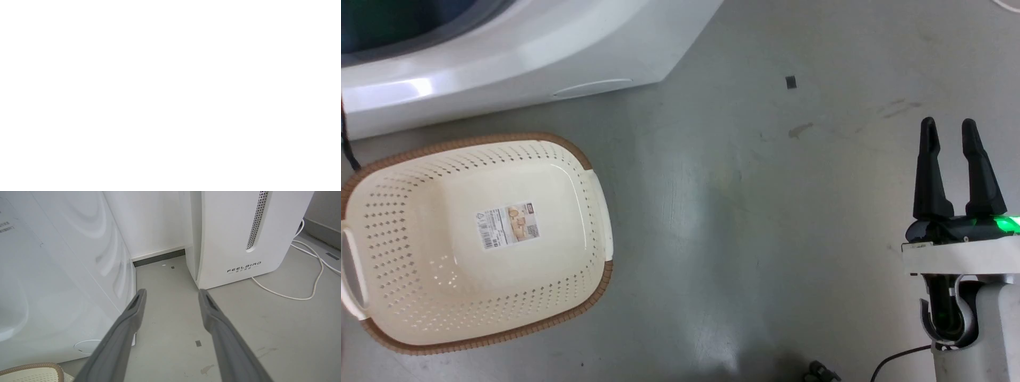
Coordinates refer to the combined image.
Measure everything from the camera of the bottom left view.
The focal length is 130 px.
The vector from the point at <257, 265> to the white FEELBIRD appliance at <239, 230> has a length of 0.21 m.
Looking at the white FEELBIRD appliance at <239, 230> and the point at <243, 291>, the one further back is the point at <243, 291>.
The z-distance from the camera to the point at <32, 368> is 0.33 m.
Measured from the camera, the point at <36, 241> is 0.17 m away.
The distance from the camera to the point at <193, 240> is 0.45 m.
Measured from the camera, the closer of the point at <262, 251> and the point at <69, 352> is the point at <69, 352>.
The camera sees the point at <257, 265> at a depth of 0.53 m.
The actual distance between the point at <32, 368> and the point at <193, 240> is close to 0.61 m.
